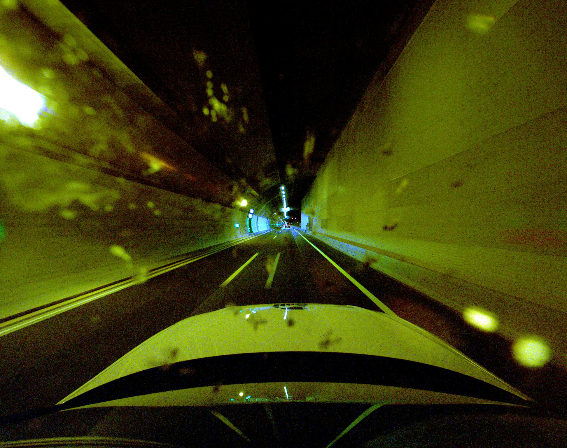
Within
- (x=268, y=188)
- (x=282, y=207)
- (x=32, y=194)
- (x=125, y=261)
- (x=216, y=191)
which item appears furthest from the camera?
(x=282, y=207)

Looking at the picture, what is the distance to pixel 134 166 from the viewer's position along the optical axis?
728 cm

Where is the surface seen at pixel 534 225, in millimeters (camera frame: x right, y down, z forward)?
(3720, 46, 3194)

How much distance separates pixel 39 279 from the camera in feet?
15.3

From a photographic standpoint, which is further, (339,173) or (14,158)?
(339,173)

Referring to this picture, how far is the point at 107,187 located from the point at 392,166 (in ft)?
31.0

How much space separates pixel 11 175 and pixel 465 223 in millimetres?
9390

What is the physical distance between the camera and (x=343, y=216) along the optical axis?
47.1 feet

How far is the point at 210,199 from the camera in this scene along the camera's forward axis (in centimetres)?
1461

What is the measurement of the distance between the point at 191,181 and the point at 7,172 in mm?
7063

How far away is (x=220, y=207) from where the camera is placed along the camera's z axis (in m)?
17.2

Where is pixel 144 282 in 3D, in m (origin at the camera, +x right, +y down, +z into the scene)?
(-3.79, 1.58, 5.63)

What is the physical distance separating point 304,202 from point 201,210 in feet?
123

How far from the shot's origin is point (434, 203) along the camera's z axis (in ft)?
17.7

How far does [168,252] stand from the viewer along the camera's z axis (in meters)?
9.55

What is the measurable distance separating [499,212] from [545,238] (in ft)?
2.58

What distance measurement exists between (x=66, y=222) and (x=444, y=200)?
9.44 meters

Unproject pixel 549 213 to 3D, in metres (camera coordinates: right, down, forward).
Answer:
(3.72, -0.13, 3.01)

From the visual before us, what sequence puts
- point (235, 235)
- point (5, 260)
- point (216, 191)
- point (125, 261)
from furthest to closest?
point (235, 235)
point (216, 191)
point (125, 261)
point (5, 260)

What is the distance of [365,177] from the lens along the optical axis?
10.3 metres

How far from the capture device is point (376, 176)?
9035 millimetres
